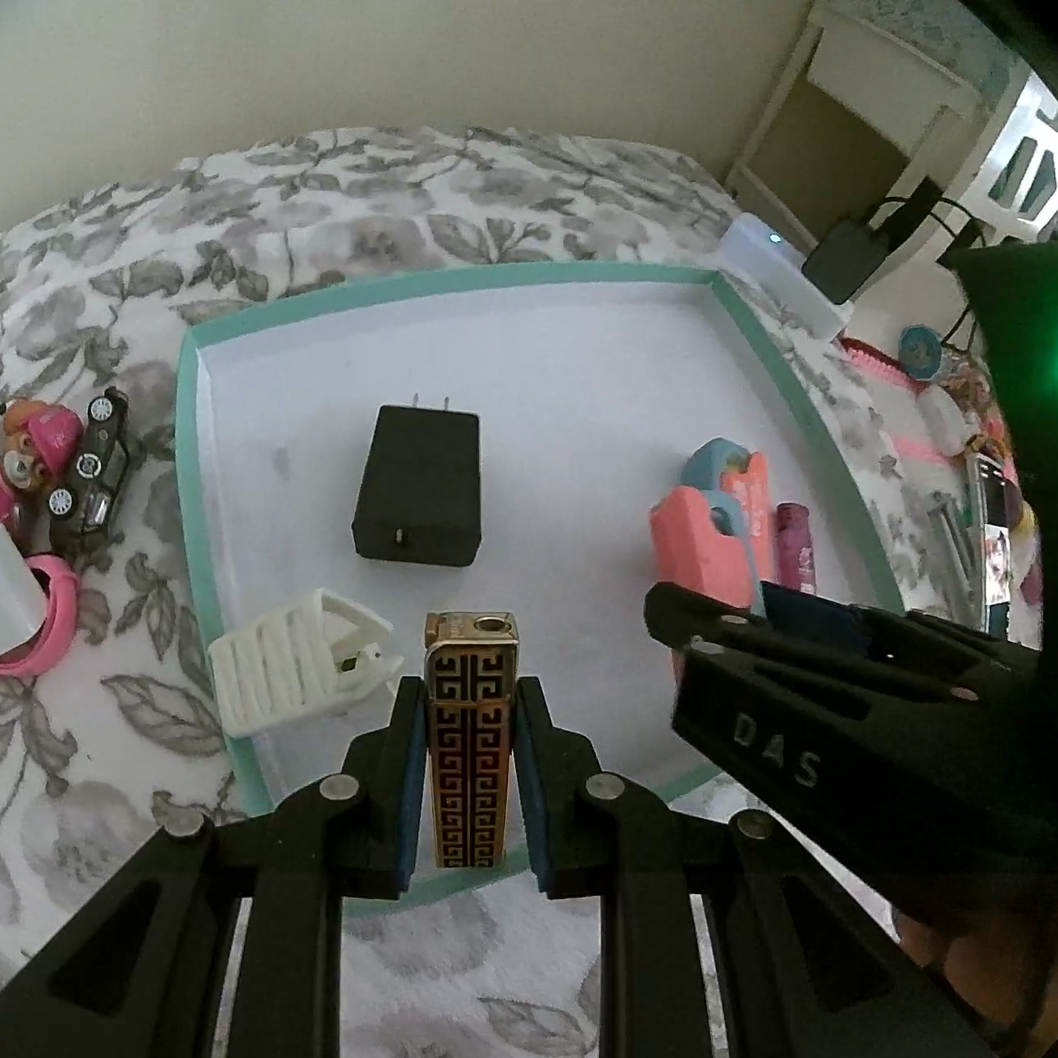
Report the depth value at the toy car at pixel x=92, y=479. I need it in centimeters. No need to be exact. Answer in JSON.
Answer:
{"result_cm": 16}
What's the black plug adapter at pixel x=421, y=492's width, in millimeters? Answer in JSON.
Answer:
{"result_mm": 39}
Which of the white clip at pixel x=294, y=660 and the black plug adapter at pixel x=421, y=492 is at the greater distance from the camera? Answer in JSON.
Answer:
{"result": "black plug adapter"}
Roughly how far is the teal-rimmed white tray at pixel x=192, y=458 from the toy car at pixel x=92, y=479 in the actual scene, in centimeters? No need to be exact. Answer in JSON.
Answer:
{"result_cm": 5}
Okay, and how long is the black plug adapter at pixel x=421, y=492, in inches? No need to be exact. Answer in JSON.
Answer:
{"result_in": 2}
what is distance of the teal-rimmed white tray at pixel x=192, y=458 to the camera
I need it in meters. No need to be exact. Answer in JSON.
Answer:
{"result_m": 0.16}
